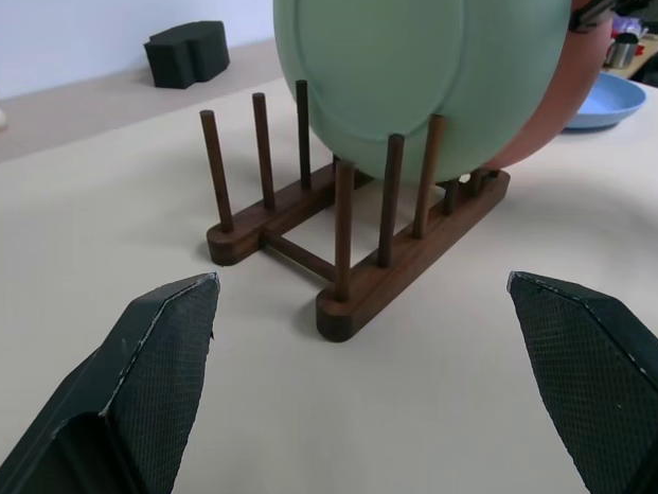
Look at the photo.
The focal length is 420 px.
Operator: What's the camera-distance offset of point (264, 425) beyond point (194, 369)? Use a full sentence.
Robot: The additional distance from the camera to point (264, 425), beyond point (194, 369), is 9.2 cm.
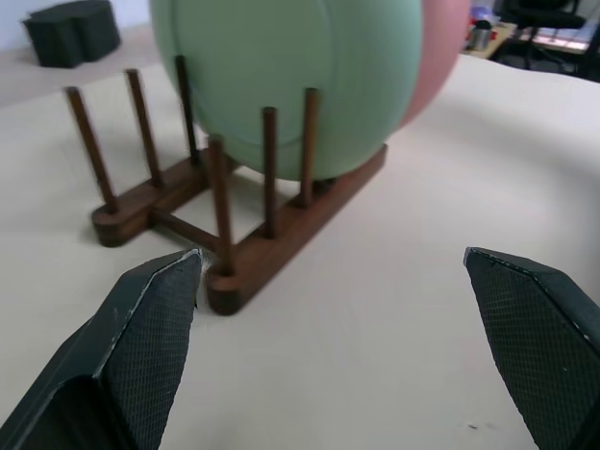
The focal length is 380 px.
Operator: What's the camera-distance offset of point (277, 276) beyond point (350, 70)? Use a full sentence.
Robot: The additional distance from the camera to point (277, 276), beyond point (350, 70), is 3.0 cm.
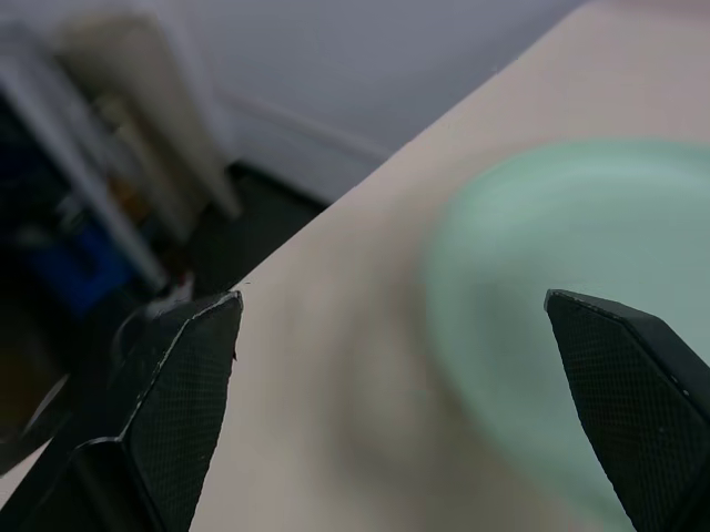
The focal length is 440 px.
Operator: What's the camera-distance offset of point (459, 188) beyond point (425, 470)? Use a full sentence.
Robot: The additional distance from the camera to point (459, 188), beyond point (425, 470), is 9.0 cm.
